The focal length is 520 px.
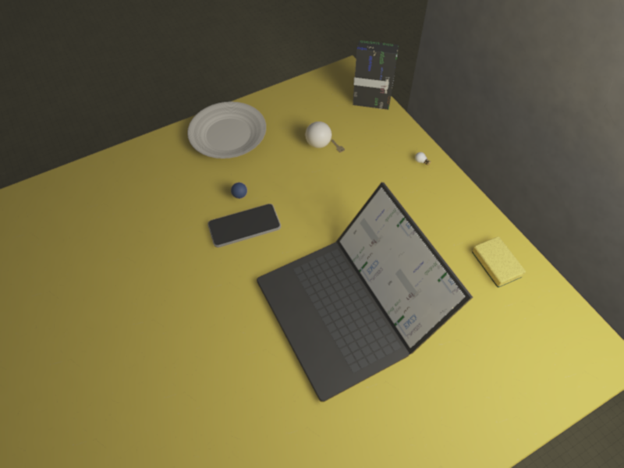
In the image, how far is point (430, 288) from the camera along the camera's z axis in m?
0.99

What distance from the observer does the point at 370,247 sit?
3.604 ft

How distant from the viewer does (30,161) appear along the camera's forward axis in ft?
8.34

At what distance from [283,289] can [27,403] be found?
540mm

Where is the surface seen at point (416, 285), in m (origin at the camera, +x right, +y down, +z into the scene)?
(0.204, 0.102, 1.013)

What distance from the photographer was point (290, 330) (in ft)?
3.47

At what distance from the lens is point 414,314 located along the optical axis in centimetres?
101.7

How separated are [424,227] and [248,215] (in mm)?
415

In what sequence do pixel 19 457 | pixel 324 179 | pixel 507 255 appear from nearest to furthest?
1. pixel 19 457
2. pixel 507 255
3. pixel 324 179

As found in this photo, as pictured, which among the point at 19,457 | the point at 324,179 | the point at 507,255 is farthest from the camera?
the point at 324,179

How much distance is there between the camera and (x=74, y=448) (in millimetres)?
948

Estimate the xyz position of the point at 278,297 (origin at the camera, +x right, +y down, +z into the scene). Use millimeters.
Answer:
(-72, 135, 1100)

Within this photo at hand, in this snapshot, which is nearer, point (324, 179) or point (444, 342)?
point (444, 342)

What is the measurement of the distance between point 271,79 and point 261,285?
1.99m

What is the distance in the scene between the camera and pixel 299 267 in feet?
3.74

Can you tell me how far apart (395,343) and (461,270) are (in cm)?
23.9

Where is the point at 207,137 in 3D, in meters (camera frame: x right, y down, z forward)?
(-0.276, -0.255, 1.371)

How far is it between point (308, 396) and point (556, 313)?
0.55 m

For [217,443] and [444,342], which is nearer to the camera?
[217,443]

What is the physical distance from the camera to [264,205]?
1.24 metres

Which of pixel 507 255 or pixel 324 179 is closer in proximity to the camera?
pixel 507 255

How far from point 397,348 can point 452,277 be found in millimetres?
190

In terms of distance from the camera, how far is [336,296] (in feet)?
3.61
